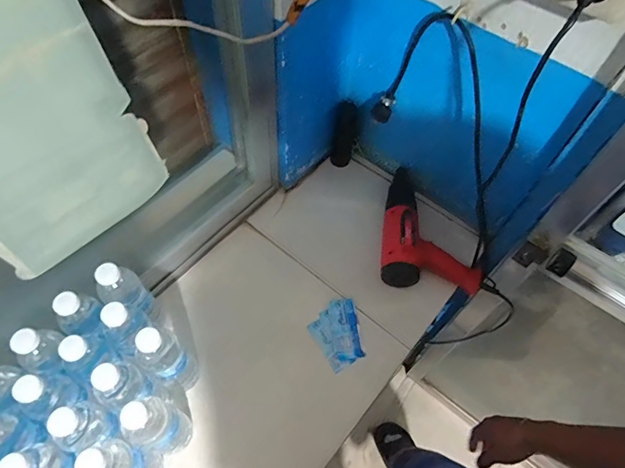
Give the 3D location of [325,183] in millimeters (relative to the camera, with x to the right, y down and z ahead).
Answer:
(28, -113, 946)

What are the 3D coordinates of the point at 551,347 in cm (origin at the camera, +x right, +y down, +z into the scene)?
(93.2, 44.2, 165.0)

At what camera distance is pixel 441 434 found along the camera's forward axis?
4.647 feet

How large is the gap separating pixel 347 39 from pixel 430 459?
0.81 m

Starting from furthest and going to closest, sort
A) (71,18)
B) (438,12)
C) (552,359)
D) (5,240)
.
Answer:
(552,359), (438,12), (5,240), (71,18)

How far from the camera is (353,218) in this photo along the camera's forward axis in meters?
0.91

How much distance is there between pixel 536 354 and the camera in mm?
1651

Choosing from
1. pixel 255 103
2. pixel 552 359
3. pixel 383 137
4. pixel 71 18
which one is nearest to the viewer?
pixel 71 18

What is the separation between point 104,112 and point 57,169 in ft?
0.28

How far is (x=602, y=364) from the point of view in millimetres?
1564

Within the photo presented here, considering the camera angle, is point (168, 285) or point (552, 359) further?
point (552, 359)

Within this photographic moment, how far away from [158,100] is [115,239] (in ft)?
1.13

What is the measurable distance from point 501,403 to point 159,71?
1575mm

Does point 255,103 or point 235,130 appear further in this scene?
point 235,130

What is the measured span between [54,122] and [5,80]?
0.208ft

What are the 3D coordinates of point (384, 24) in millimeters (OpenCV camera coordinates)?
(124, -359, 724)

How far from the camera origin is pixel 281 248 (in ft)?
2.78

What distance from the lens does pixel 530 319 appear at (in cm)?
168.2

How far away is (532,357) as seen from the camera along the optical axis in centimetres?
165.0

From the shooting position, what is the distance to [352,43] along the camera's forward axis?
77.8 cm

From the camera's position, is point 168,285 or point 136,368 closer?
point 136,368

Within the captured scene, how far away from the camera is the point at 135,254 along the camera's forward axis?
0.73 m

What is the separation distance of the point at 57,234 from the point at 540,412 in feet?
5.59
